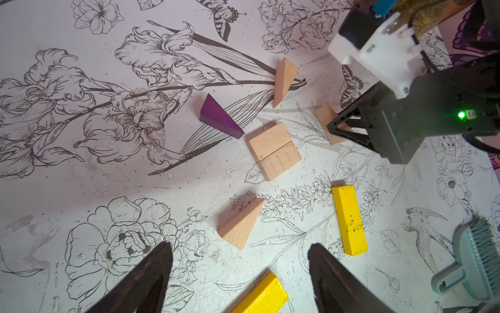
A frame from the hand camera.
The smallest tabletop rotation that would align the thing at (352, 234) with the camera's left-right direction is 81°.
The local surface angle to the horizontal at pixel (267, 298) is 1°.
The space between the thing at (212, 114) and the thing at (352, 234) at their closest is 16.1 cm.
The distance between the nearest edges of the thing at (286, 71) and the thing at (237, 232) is 13.0 cm.
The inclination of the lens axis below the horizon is 68°.
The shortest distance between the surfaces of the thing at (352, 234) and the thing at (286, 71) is 14.5 cm.
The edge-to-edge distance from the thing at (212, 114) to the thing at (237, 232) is 7.6 cm.
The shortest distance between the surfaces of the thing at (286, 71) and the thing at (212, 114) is 7.4 cm.
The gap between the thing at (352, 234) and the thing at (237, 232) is 12.2 cm.
